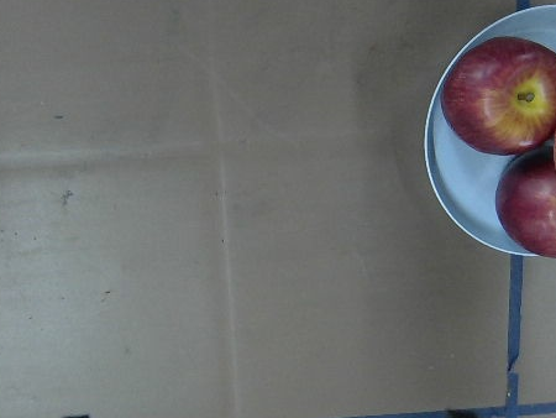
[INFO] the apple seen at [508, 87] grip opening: 7 cm
